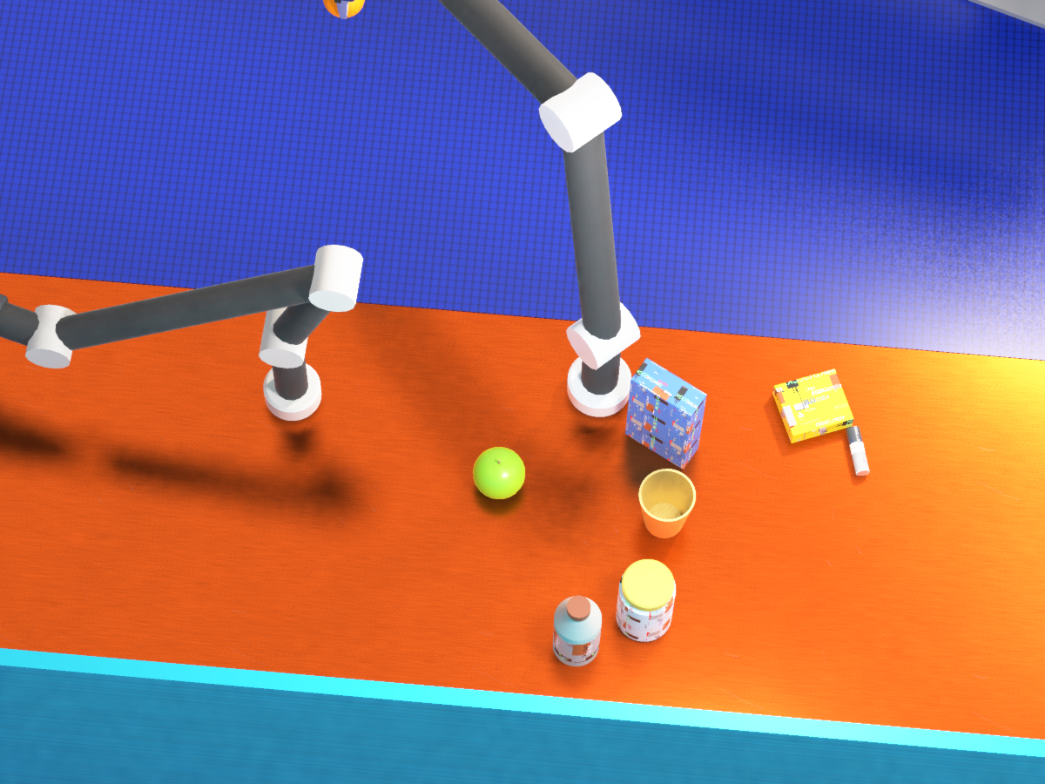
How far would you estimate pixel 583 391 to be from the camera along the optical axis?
411.4 cm

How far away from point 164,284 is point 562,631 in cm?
130.4

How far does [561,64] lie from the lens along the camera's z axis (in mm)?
3599

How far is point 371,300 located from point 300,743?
142.7 centimetres

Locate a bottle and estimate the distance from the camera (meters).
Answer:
(576, 631), 3.895 meters

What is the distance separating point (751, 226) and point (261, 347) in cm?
128.0

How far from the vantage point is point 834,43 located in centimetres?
514.5

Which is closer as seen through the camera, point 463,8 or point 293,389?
point 463,8

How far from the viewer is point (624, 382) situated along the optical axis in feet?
13.517

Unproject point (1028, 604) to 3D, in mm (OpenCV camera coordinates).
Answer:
(659, 276, 4034)

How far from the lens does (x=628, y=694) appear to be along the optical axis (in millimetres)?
3976

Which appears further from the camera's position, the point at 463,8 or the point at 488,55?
the point at 488,55

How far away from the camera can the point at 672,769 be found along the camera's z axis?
11.784 ft

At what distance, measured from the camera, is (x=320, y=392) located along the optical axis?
4118 millimetres

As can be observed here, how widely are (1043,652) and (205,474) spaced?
112.3cm

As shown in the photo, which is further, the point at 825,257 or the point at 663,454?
the point at 825,257

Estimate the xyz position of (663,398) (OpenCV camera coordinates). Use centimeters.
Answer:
(18.0, 0.8, 395.7)

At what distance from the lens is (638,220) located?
500.4cm
